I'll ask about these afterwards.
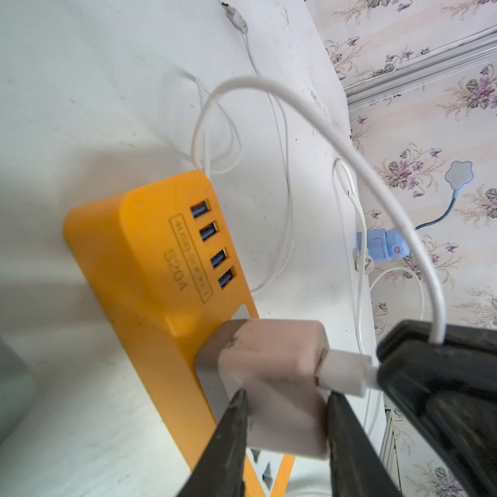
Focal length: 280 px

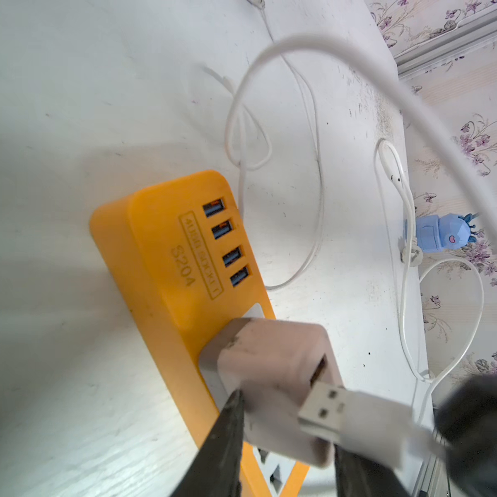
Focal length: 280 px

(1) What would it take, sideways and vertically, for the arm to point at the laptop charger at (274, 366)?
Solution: Move 0.5 cm to the left and 1.9 cm up.
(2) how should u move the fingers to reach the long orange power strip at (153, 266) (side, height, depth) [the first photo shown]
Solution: Approximately 4.4 cm to the left, 4.2 cm up and 1.5 cm forward.
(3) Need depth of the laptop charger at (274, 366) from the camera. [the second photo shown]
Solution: Somewhere near 8.5 cm.
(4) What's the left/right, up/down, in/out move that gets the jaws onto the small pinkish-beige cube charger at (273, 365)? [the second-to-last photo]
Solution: 0.5 cm to the left, 1.9 cm up and 0.2 cm back to reach the small pinkish-beige cube charger at (273, 365).
